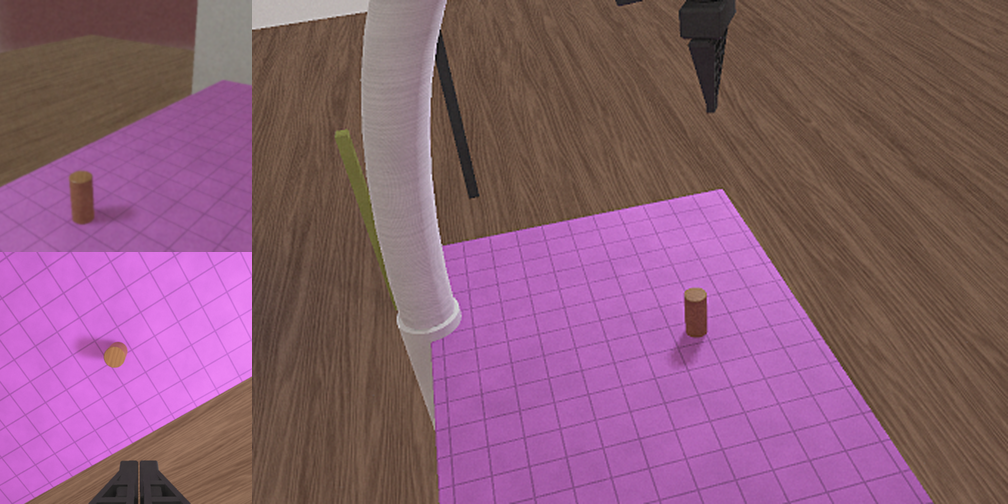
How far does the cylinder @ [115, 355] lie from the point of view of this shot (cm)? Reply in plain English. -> The camera's distance to the cylinder @ [115, 355] comes out to 38.5 cm.
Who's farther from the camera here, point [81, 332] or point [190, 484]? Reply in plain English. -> Between point [81, 332] and point [190, 484], the greater distance from the camera belongs to point [190, 484].
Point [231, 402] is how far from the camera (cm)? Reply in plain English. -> From where the picture was taken, point [231, 402] is about 135.4 cm away.
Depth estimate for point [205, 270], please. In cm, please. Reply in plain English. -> Looking through the camera, point [205, 270] is about 41.1 cm away.
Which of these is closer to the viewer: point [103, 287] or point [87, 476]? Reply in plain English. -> Comparing point [103, 287] and point [87, 476], the smaller distance from the camera belongs to point [103, 287].
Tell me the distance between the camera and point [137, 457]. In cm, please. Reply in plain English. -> In this image, the depth of point [137, 457] is roughly 146.0 cm.
